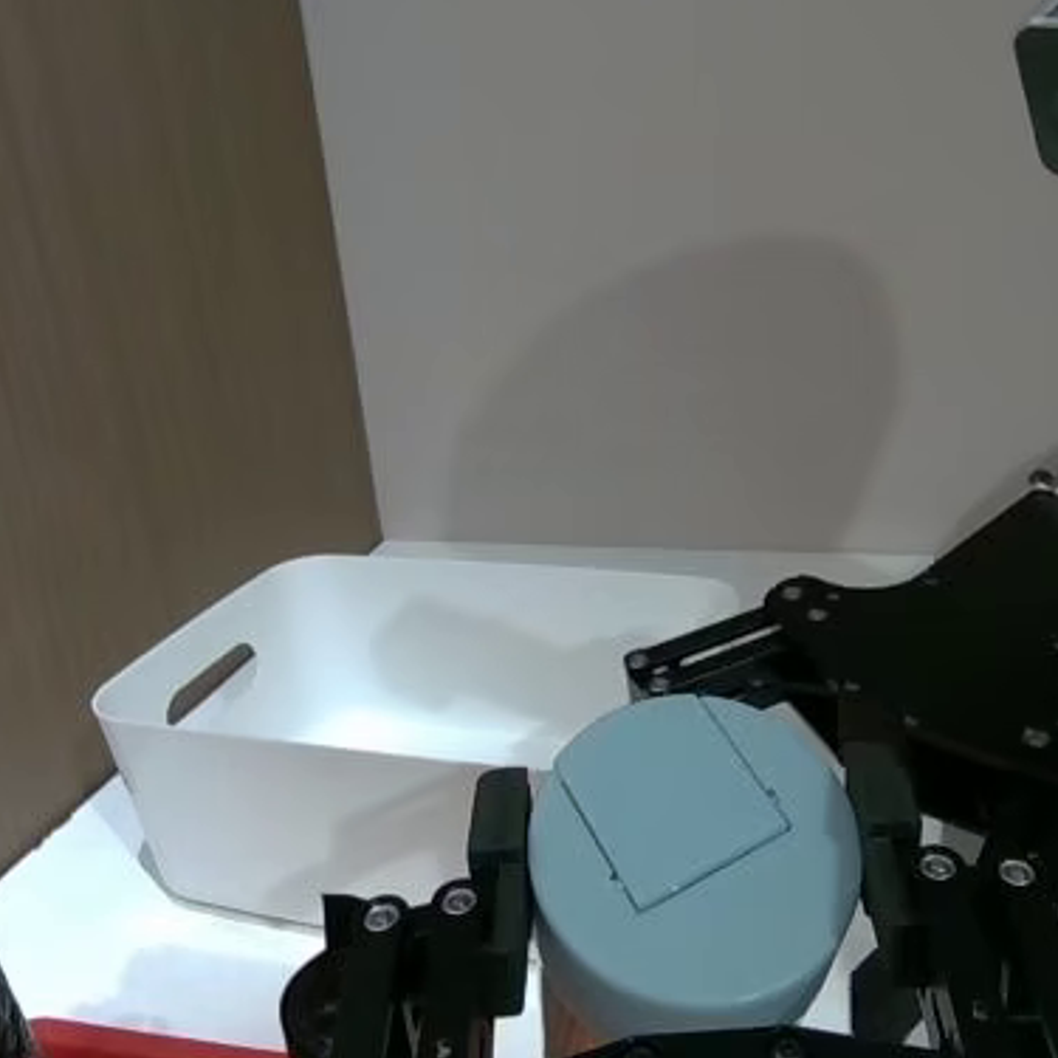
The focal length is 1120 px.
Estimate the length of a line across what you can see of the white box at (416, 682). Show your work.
Actual span ≈ 25.9 cm
Edges: (157, 868), (572, 571)
Apparent span = sqrt((572 - 157)^2 + (868 - 571)^2) = 510 px
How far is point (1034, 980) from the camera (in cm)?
14.0
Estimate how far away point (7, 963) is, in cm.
53.3
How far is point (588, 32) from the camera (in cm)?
81.3
